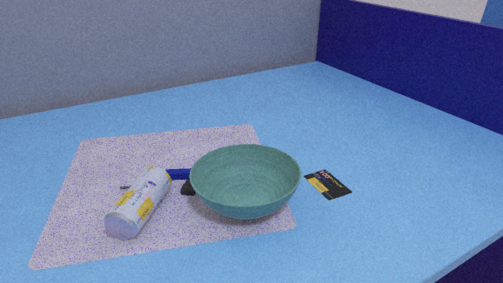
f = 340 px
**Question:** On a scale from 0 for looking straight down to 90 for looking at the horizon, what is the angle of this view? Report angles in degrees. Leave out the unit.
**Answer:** 61

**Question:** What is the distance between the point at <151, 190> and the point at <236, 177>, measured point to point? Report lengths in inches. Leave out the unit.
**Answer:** 6.2

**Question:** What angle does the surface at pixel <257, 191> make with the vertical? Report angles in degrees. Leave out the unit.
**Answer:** 87

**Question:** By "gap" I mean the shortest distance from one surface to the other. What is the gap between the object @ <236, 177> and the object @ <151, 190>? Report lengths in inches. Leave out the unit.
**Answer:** 2.0

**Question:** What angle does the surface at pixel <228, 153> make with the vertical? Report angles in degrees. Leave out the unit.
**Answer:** 20

